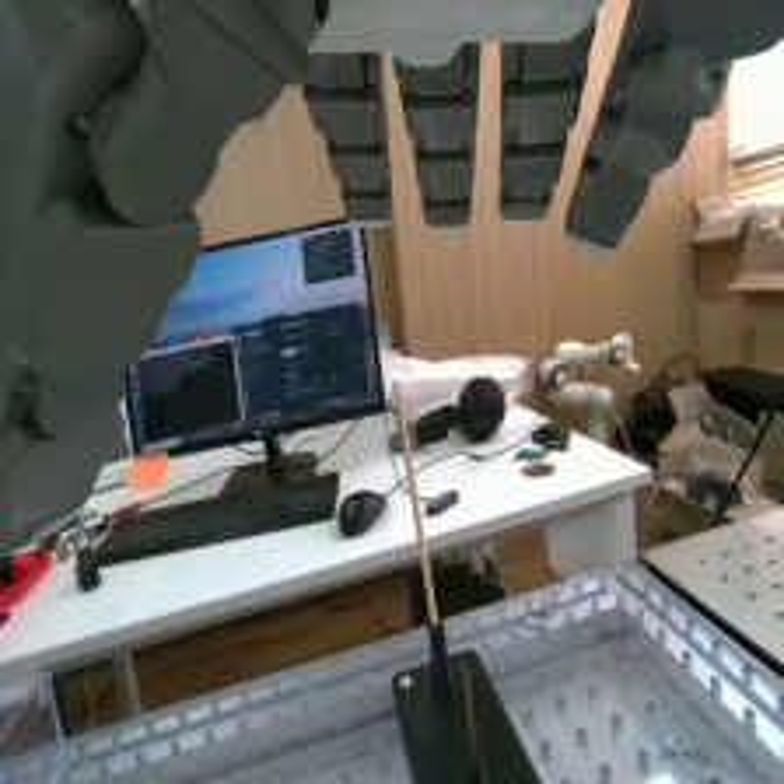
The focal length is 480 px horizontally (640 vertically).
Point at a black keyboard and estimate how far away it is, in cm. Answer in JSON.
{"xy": [173, 530], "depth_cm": 85.7}
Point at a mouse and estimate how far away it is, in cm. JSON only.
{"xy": [358, 512], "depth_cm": 76.4}
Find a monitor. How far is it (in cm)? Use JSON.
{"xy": [271, 337], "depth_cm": 102.3}
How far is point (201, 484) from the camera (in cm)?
108.6
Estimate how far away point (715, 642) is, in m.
0.350
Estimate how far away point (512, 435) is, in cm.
103.0
